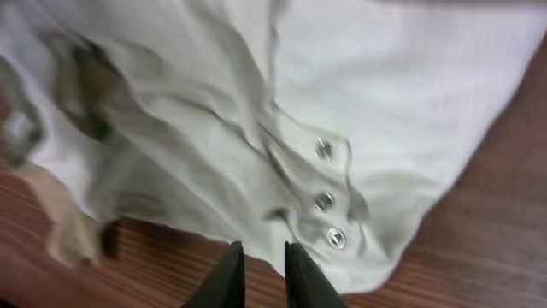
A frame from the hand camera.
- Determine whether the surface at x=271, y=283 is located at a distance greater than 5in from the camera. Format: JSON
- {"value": true}
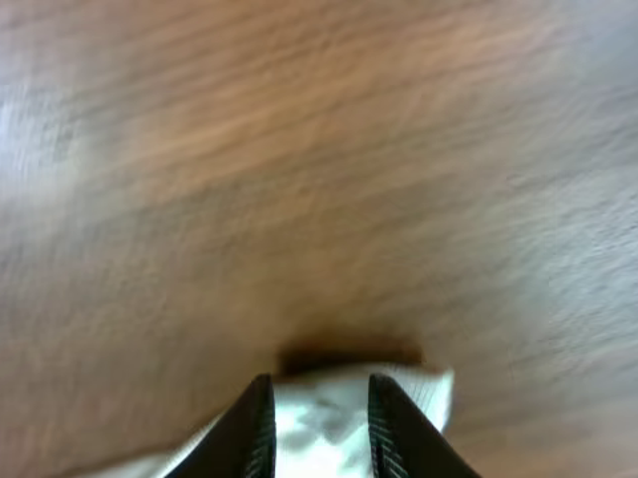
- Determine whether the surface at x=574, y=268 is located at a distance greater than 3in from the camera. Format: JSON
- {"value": true}
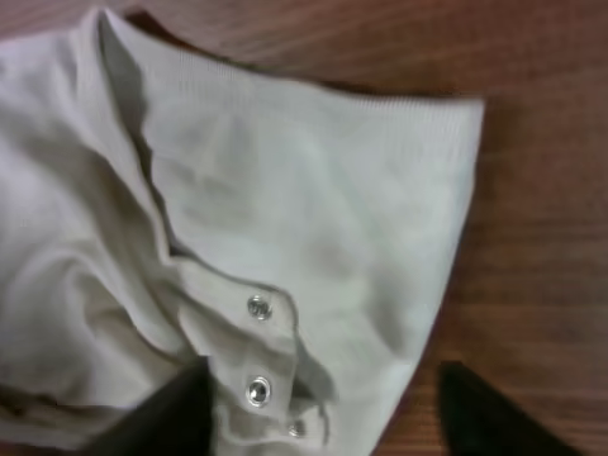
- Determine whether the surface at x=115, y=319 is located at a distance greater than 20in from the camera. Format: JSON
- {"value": false}
